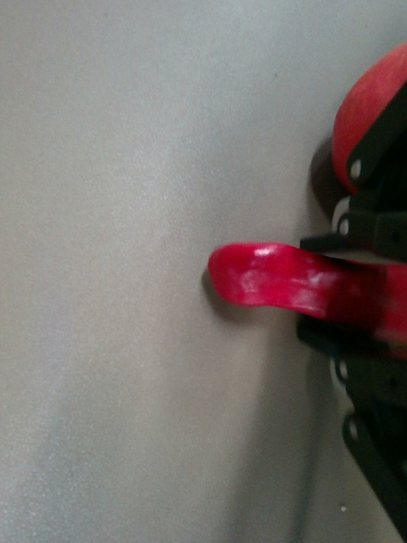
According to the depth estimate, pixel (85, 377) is 13 cm from the camera.
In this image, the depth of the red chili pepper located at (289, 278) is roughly 13 cm.
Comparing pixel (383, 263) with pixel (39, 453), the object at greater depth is pixel (383, 263).
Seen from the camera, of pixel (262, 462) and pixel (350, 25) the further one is pixel (350, 25).
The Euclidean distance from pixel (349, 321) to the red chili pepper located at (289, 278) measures 3 cm.
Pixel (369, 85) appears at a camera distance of 14 cm.
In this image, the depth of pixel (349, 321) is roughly 13 cm.
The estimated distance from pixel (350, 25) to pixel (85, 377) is 25 cm.
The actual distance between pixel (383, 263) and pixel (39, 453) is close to 15 cm.
